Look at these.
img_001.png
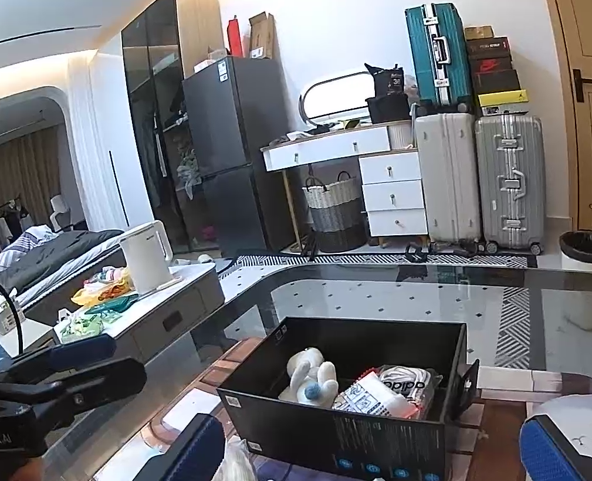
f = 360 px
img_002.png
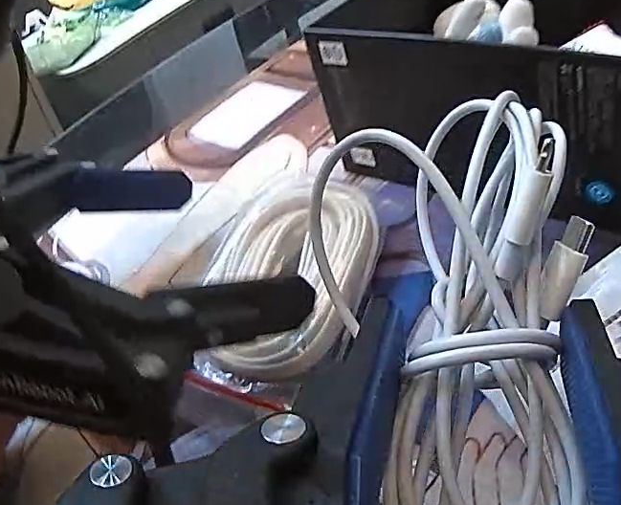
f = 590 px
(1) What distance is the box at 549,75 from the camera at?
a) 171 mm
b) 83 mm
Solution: a) 171 mm
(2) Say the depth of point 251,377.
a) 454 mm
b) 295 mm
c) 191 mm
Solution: c) 191 mm
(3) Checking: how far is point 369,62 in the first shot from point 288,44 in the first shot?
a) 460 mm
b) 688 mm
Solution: b) 688 mm
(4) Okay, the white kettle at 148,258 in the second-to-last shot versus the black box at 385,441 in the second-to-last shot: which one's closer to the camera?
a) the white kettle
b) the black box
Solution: b) the black box
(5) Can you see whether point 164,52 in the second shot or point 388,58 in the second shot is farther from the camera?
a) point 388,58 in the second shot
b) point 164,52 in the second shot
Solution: b) point 164,52 in the second shot
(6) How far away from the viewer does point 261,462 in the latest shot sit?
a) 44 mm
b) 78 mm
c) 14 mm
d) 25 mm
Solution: b) 78 mm
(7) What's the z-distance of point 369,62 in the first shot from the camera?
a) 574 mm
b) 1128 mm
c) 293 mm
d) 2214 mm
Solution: d) 2214 mm
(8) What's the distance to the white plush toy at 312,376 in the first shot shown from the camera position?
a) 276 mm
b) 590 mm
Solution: a) 276 mm
